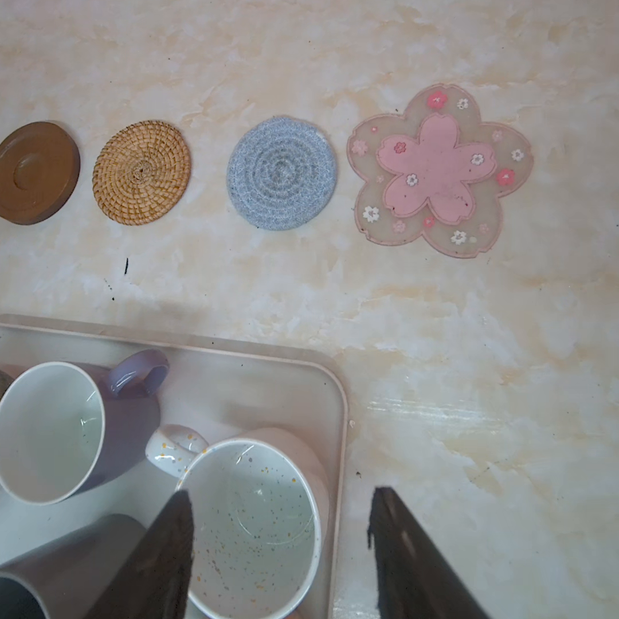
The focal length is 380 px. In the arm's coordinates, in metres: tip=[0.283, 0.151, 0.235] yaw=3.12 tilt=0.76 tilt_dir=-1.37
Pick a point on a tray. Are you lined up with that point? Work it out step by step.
Tray: pixel (235, 386)
Going straight down, the gripper lands at: (332, 437)
Offset right in the image: about -0.081 m
Offset up in the image: about 0.037 m
Image right, in the arm's axes = (cos(yaw), sin(yaw)) = (cos(3.12), sin(3.12)) = (-1.000, 0.022)
Image up, in the arm's axes = (-sin(yaw), cos(yaw)) = (-0.022, -1.000)
Move = offset right * image right + offset up * image up = -0.081 * (-1.000, 0.022) + 0.037 * (-0.022, -1.000) = (0.080, -0.039) m
Target = tip + move = (0.283, 0.151) + (0.080, -0.039) = (0.363, 0.112) m
Length of the move = sqrt(0.080^2 + (-0.039)^2) = 0.089 m
Lined up (within 0.02 m)? 0.089 >= 0.02, so no
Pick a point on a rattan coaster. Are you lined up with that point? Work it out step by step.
Rattan coaster: pixel (143, 164)
Going straight down, the gripper lands at: (332, 437)
Offset right in the image: about -0.182 m
Offset up in the image: about 0.246 m
Image right, in the arm's axes = (cos(yaw), sin(yaw)) = (cos(3.12), sin(3.12)) = (-1.000, 0.022)
Image up, in the arm's axes = (-sin(yaw), cos(yaw)) = (-0.022, -1.000)
Move = offset right * image right + offset up * image up = -0.182 * (-1.000, 0.022) + 0.246 * (-0.022, -1.000) = (0.177, -0.250) m
Target = tip + move = (0.283, 0.151) + (0.177, -0.250) = (0.460, -0.099) m
Length of the move = sqrt(0.177^2 + (-0.250)^2) = 0.306 m
Lined up (within 0.02 m)? 0.306 >= 0.02, so no
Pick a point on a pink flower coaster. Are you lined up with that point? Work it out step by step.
Pink flower coaster: pixel (437, 161)
Going straight down, the gripper lands at: (332, 437)
Offset right in the image: about 0.100 m
Offset up in the image: about 0.216 m
Image right, in the arm's axes = (cos(yaw), sin(yaw)) = (cos(3.12), sin(3.12)) = (-1.000, 0.022)
Image up, in the arm's axes = (-sin(yaw), cos(yaw)) = (-0.022, -1.000)
Move = offset right * image right + offset up * image up = 0.100 * (-1.000, 0.022) + 0.216 * (-0.022, -1.000) = (-0.105, -0.214) m
Target = tip + move = (0.283, 0.151) + (-0.105, -0.214) = (0.178, -0.063) m
Length of the move = sqrt((-0.105)^2 + (-0.214)^2) = 0.238 m
Lined up (within 0.02 m)? 0.238 >= 0.02, so no
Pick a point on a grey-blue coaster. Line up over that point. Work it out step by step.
Grey-blue coaster: pixel (281, 175)
Going straight down, the gripper lands at: (332, 437)
Offset right in the image: about -0.040 m
Offset up in the image: about 0.217 m
Image right, in the arm's axes = (cos(yaw), sin(yaw)) = (cos(3.12), sin(3.12)) = (-1.000, 0.022)
Image up, in the arm's axes = (-sin(yaw), cos(yaw)) = (-0.022, -1.000)
Move = offset right * image right + offset up * image up = -0.040 * (-1.000, 0.022) + 0.217 * (-0.022, -1.000) = (0.035, -0.218) m
Target = tip + move = (0.283, 0.151) + (0.035, -0.218) = (0.318, -0.067) m
Length of the move = sqrt(0.035^2 + (-0.218)^2) = 0.221 m
Lined up already (within 0.02 m)? 0.221 >= 0.02, so no
